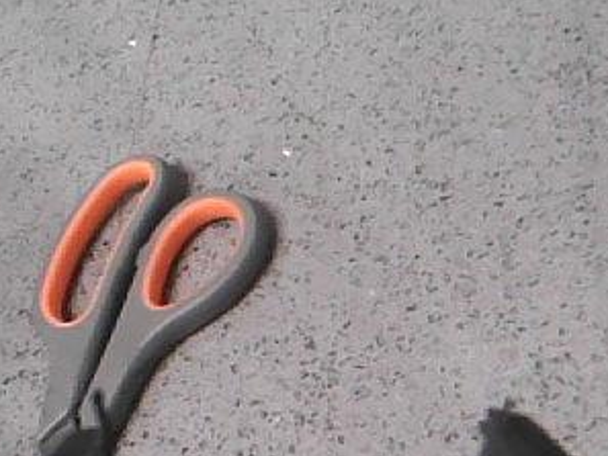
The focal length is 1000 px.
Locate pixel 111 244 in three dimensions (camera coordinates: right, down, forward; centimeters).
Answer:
(-6.7, 0.6, 34.7)

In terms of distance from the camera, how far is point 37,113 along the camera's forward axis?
405mm

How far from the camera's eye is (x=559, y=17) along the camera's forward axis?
325 mm

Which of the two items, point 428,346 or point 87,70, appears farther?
point 87,70

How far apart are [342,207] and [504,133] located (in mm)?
55

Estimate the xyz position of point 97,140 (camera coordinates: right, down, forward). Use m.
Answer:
(-0.079, -0.034, 0.382)

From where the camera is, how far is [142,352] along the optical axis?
30.4 centimetres

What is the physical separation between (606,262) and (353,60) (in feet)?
0.408

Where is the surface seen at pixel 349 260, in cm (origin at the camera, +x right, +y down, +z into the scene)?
(1.4, 1.0, 30.4)

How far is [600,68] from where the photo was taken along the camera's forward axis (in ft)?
1.009

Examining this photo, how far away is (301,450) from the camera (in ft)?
0.901

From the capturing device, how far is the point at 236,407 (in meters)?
0.291

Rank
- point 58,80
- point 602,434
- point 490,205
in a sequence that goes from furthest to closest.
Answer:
point 58,80, point 490,205, point 602,434

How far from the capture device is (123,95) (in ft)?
1.284

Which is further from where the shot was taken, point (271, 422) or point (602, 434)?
point (271, 422)

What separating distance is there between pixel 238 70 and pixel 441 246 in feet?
0.396

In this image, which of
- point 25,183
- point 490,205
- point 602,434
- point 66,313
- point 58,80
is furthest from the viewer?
point 58,80

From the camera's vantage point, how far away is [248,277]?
310 millimetres

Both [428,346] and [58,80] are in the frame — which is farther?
[58,80]

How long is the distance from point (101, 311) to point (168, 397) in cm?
3.7

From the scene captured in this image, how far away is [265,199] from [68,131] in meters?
0.103

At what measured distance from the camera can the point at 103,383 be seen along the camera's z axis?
30.4cm

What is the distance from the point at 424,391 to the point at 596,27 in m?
0.131
